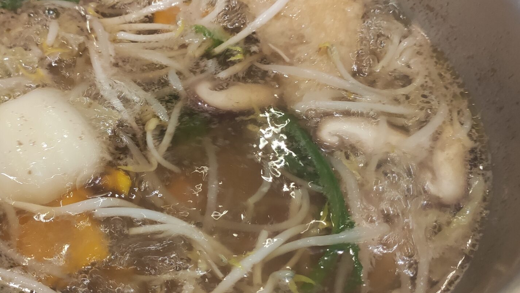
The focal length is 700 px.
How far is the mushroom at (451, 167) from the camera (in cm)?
22.2
